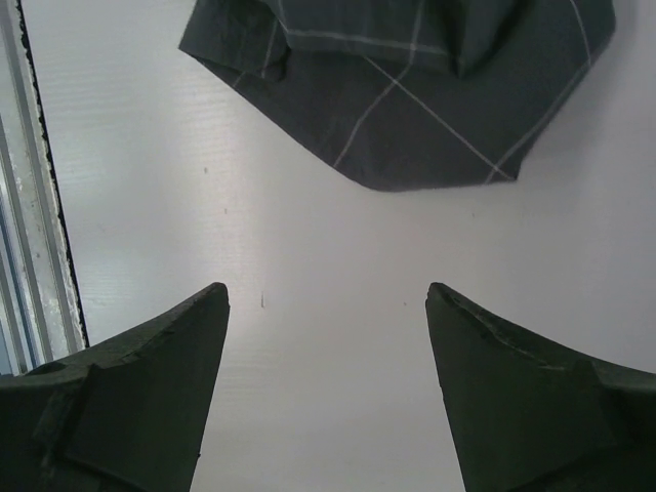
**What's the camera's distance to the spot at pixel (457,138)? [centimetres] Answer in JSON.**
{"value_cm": 25.4}

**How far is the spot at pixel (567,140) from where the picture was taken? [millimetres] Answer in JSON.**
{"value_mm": 266}

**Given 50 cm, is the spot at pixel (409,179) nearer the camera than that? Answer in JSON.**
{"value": true}

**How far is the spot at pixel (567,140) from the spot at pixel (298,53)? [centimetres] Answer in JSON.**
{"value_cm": 19.3}

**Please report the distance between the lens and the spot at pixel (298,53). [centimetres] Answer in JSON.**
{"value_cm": 28.0}

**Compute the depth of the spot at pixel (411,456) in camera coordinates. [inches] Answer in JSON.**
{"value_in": 13.0}

